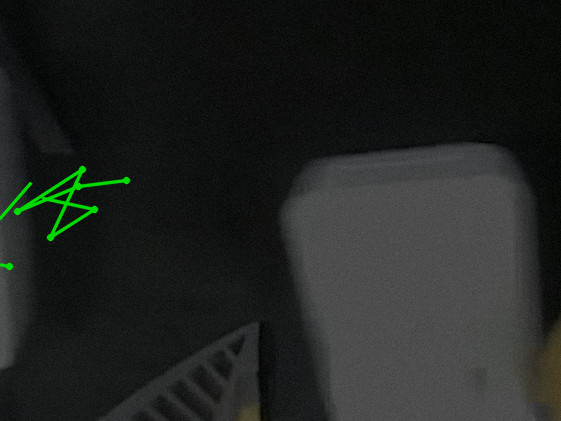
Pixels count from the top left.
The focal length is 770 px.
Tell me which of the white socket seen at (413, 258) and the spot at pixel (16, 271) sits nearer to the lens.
the white socket seen at (413, 258)
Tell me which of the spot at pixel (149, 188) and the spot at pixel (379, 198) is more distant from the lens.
the spot at pixel (149, 188)
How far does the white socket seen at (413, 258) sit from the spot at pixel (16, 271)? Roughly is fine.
3 in
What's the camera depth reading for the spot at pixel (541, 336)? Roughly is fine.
5 in
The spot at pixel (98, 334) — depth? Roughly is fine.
6 in
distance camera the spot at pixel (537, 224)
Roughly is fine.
5 in
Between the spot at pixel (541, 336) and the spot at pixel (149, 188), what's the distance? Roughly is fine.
3 in
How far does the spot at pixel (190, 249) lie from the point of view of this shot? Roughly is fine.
5 in
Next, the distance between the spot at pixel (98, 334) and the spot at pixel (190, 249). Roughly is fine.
1 in
